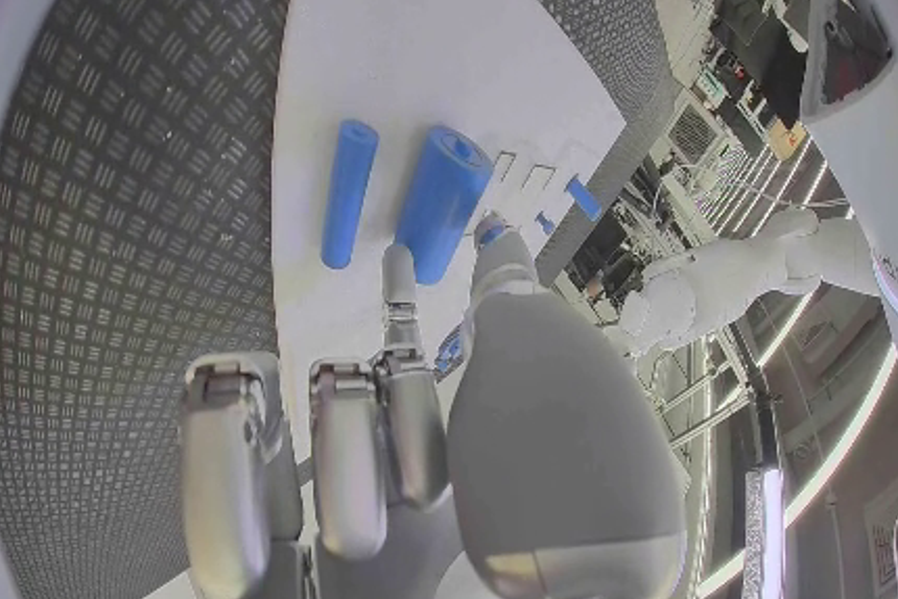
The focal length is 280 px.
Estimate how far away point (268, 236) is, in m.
0.100
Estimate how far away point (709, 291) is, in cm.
31.7
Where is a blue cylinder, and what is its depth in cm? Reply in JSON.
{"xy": [452, 174], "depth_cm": 11.0}
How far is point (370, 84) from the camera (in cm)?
8.6
